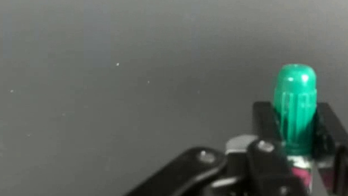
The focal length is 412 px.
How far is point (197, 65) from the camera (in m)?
0.248
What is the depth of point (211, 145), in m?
0.259
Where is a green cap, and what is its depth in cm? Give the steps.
Position in the image: (295, 104)
Opposite edges: (294, 64), (294, 155)
Size in pixels = 155 − 64 = 91 px
Real size ≈ 3.6 cm
Depth = focal length × real size ÷ size in pixels = 412 × 3.6 ÷ 91 = 16.3 cm
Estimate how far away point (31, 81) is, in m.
0.257
